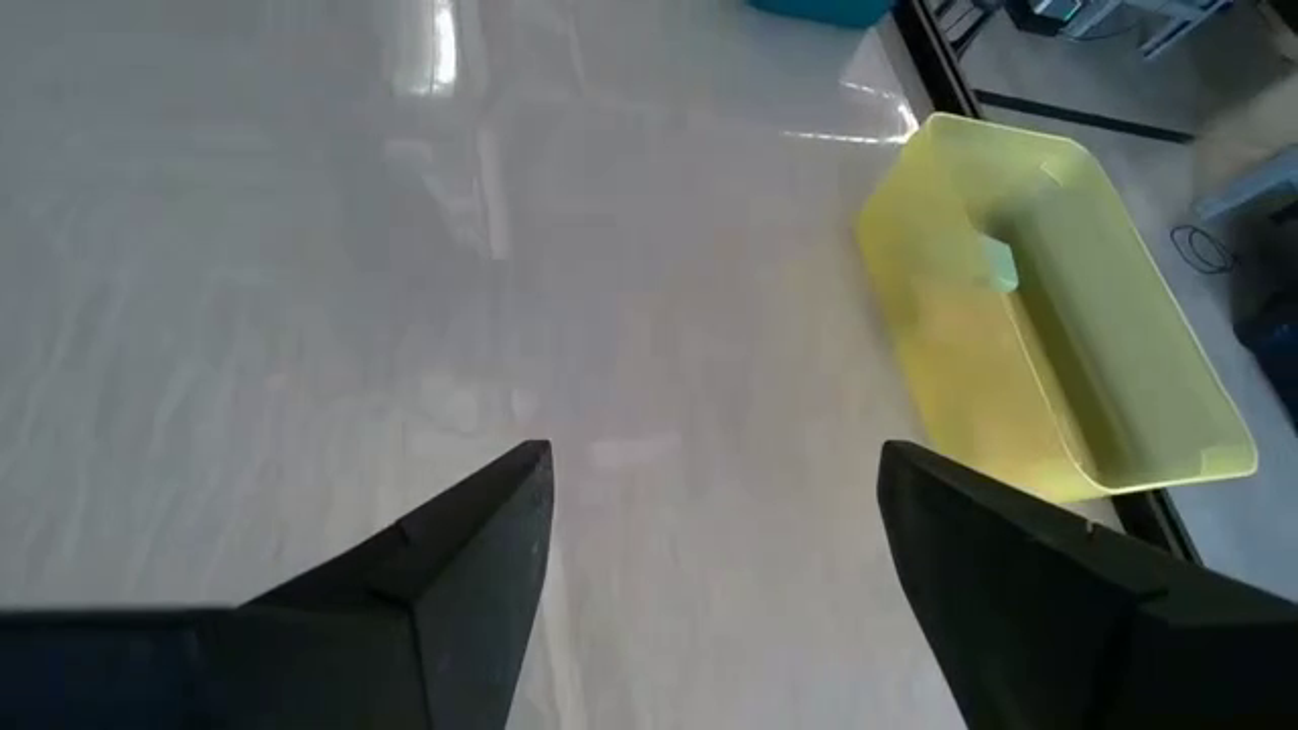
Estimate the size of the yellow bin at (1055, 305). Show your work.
True size ≈ 20.5 cm
Edge pixels: (919, 130), (1121, 493)
Size in pixels = √((1121 - 919)² + (493 - 130)²) = 415 px
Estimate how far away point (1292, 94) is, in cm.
343.6
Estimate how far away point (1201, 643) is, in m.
0.050
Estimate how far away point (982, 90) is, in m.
2.344
